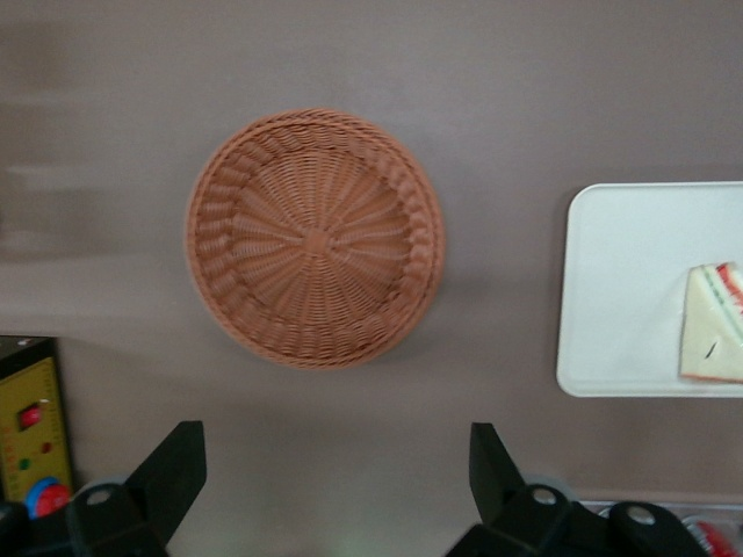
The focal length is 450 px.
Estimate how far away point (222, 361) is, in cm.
59.7
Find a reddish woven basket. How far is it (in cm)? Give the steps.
Pixel: (316, 231)
Endpoints: (315, 109), (315, 368)
Size in pixels = 368 - 109 = 259 px
Actual size ~ 28.8 cm
Depth = focal length * actual size / size in pixels = 450 * 28.8 / 259 = 50.0 cm
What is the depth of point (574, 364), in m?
0.569
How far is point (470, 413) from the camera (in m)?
0.593
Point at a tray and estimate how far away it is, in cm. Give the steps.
Pixel: (639, 237)
Endpoints: (650, 183), (650, 396)
Size in pixels = 396 - 183 = 213 px
Actual size ~ 26.6 cm
Depth = focal length * actual size / size in pixels = 450 * 26.6 / 213 = 56.2 cm
